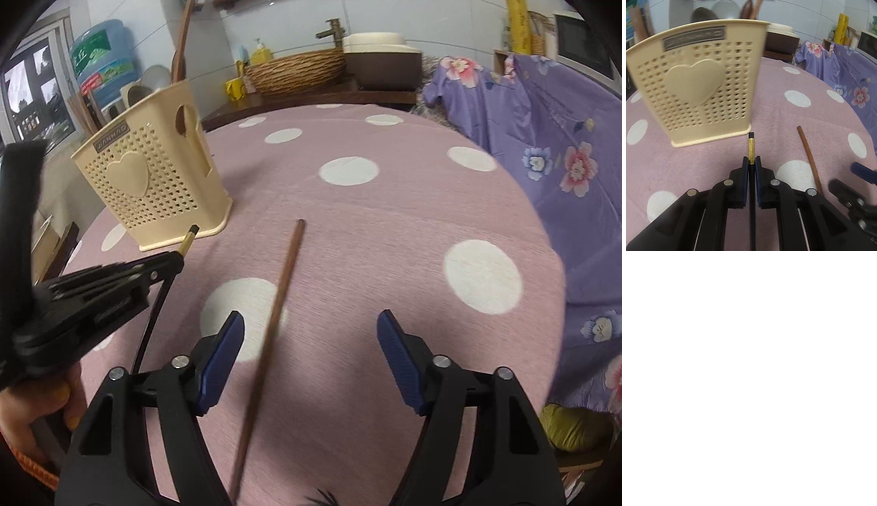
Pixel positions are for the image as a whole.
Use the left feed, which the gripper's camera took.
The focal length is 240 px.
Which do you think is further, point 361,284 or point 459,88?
point 459,88

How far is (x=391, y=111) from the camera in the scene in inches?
15.83

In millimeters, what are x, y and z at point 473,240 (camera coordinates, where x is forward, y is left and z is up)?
(168, -138, 10)

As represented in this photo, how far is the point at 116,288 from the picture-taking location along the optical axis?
0.294ft

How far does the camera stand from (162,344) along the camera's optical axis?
0.16 metres

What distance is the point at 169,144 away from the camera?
0.16m

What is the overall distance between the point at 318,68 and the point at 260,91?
0.23 meters

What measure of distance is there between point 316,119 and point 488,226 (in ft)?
1.25

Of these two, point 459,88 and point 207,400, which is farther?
point 459,88

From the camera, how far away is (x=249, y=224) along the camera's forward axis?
235 mm

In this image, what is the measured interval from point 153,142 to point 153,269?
0.349 feet

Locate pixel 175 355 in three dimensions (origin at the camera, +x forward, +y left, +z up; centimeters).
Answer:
(14.9, 10.4, -7.9)

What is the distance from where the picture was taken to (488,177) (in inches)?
8.67

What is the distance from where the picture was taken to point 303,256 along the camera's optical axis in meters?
0.19

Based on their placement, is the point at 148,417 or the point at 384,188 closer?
the point at 148,417

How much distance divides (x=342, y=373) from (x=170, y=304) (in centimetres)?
15.5

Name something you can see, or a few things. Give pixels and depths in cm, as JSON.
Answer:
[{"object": "brown wooden chopstick", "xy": [272, 331], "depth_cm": 15.3}]

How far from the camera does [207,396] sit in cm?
6.4
